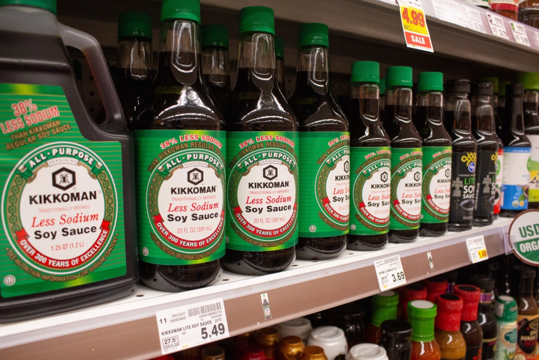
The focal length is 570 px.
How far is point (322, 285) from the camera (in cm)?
52.9
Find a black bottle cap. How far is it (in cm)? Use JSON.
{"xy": [396, 328], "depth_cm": 61.0}
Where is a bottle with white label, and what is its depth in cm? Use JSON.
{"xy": [259, 157], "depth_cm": 50.4}
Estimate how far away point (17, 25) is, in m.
0.40
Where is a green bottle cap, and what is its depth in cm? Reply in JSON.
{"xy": [422, 319], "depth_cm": 64.5}
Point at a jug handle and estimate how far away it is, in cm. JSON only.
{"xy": [96, 71], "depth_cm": 43.6}
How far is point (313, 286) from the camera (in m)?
0.52
